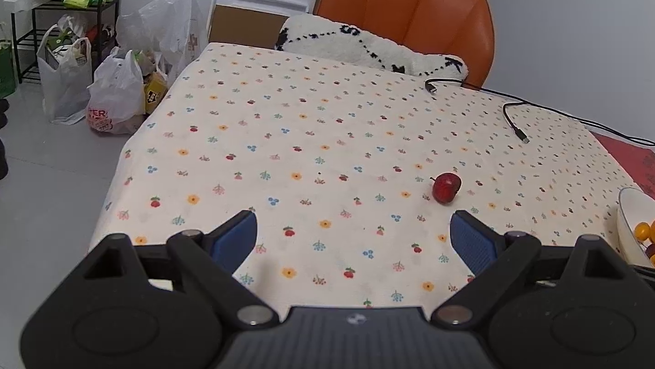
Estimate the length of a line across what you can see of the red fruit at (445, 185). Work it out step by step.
True span ≈ 2.7 cm
Endpoints: (437, 201), (453, 173)
Apparent span = √((453 − 437)² + (201 − 173)²) = 32 px
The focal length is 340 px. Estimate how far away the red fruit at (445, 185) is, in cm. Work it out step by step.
Depth = focal length × true span ÷ apparent span = 340 × 2.7 ÷ 32 = 28.7 cm
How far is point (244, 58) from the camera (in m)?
0.397
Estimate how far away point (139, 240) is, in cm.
16.1
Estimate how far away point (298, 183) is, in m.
0.247
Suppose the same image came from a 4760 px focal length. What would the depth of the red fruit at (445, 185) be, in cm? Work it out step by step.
Depth = focal length × true span ÷ apparent span = 4760 × 2.7 ÷ 32 = 401.6 cm
